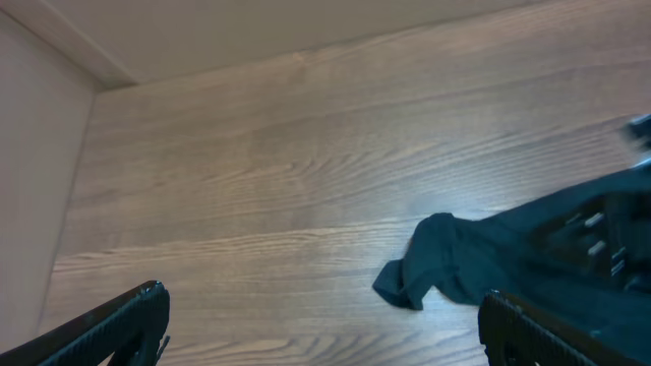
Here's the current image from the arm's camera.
| the cloth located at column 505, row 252 horizontal side vs hand | right |
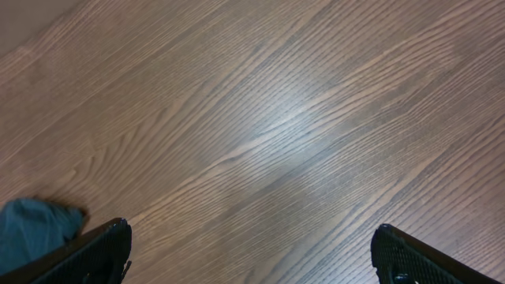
| the cloth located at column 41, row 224 horizontal side vs hand | left |
